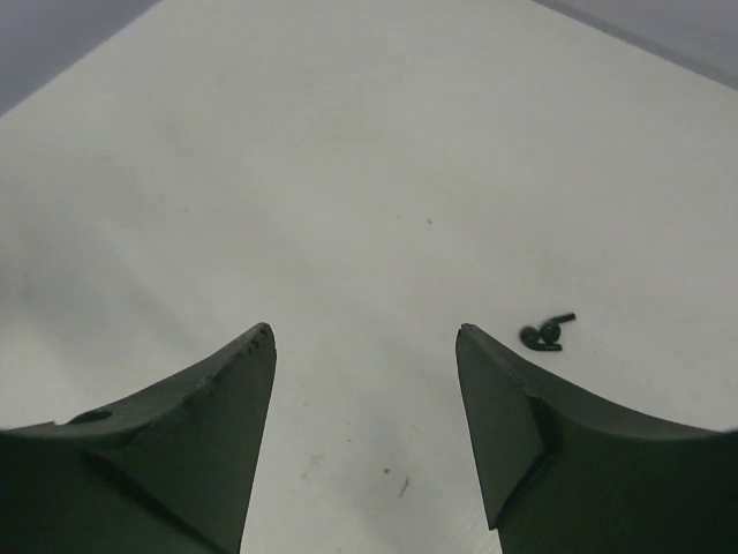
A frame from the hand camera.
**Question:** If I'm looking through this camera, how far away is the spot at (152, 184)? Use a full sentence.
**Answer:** The spot at (152, 184) has a depth from the camera of 454 millimetres.

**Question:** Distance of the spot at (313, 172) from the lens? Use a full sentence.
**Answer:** Along the camera's viewing axis, the spot at (313, 172) is 436 millimetres out.

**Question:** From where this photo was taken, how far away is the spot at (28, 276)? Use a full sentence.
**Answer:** In camera coordinates, the spot at (28, 276) has a depth of 427 millimetres.

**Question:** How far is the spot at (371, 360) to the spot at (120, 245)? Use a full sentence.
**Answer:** A straight line from the spot at (371, 360) to the spot at (120, 245) would be 270 millimetres long.

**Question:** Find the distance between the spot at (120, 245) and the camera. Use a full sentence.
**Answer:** Along the camera's viewing axis, the spot at (120, 245) is 429 millimetres out.

